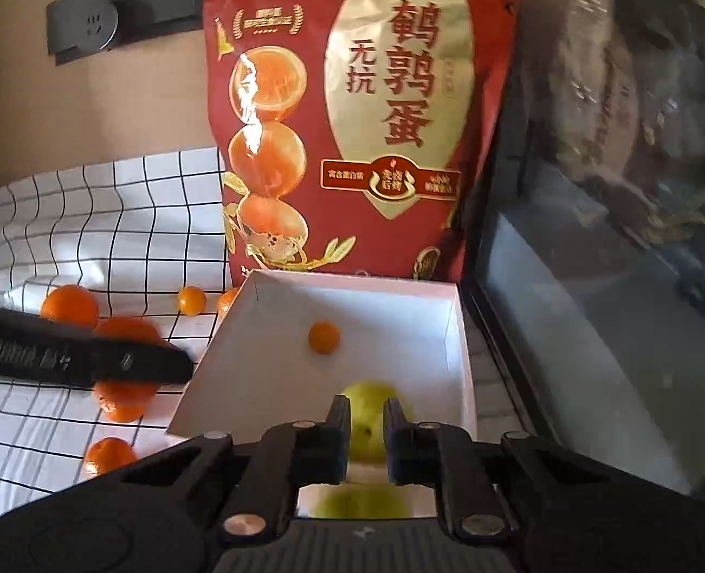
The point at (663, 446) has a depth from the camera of 148 millimetres.
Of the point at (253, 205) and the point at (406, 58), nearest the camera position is the point at (406, 58).
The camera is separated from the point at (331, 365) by 366 millimetres.
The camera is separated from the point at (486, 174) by 365 millimetres.
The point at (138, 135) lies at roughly 404 millimetres from the camera.
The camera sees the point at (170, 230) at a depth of 455 millimetres.
